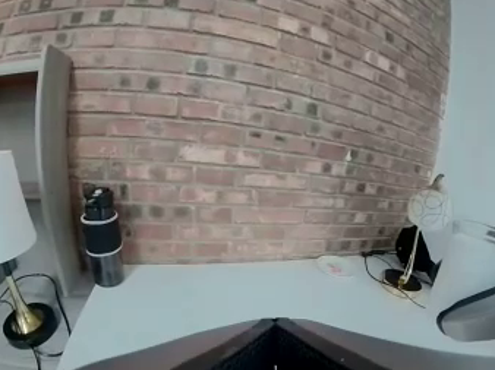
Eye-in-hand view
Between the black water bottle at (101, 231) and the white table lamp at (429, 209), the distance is 32.3 in.
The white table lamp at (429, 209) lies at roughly 20.6 in from the camera.
